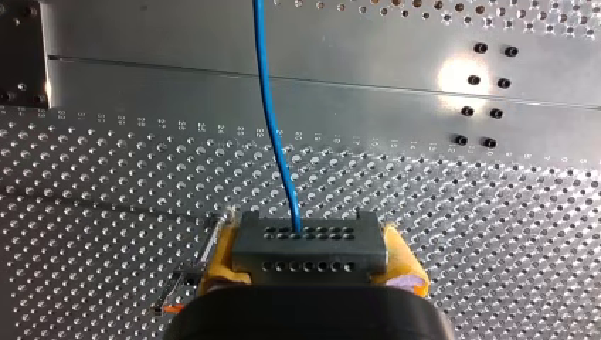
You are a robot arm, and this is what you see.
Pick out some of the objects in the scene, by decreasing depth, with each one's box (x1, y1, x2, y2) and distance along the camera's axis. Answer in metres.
- black screw: [0, 91, 16, 102]; 0.419 m
- black metal plate: [0, 0, 48, 108]; 0.415 m

